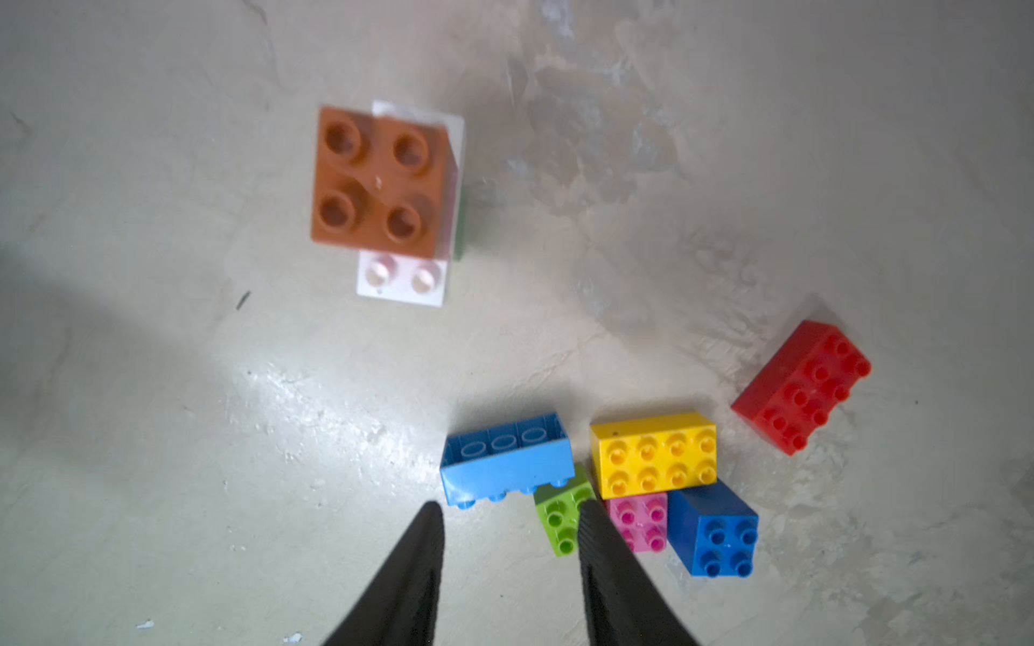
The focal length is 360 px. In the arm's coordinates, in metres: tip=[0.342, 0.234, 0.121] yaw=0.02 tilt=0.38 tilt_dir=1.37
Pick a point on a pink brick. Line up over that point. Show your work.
Pink brick: pixel (637, 514)
Where the gripper would land: (495, 395)
Gap right in the image ≈ 0.077 m
Gap up in the image ≈ -0.058 m
Image right, in the arm's axes = (cos(yaw), sin(yaw)) = (cos(0.02), sin(0.02)) = (1.000, 0.020)
Image up, in the arm's axes = (-sin(yaw), cos(yaw)) = (-0.020, 1.000)
Move = gap right · image right + gap up · image up = 0.077 · (1.000, 0.020) + (-0.058) · (-0.020, 1.000) = (0.078, -0.056) m
Target = tip + move = (0.342, 0.234) + (0.078, -0.056) = (0.420, 0.178) m
Length of the move = √(0.078² + (-0.056)²) = 0.096 m
Lined up already (within 0.02 m)? 0.096 ≥ 0.02, so no
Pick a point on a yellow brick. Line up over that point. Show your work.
Yellow brick: pixel (655, 454)
Where the gripper would land: (495, 395)
Gap right in the image ≈ 0.084 m
Gap up in the image ≈ -0.024 m
Image right, in the arm's axes = (cos(yaw), sin(yaw)) = (cos(0.02), sin(0.02)) = (1.000, 0.020)
Image up, in the arm's axes = (-sin(yaw), cos(yaw)) = (-0.020, 1.000)
Move = gap right · image right + gap up · image up = 0.084 · (1.000, 0.020) + (-0.024) · (-0.020, 1.000) = (0.084, -0.022) m
Target = tip + move = (0.342, 0.234) + (0.084, -0.022) = (0.426, 0.212) m
Length of the move = √(0.084² + (-0.022)²) = 0.087 m
Lined up already (within 0.02 m)? 0.087 ≥ 0.02, so no
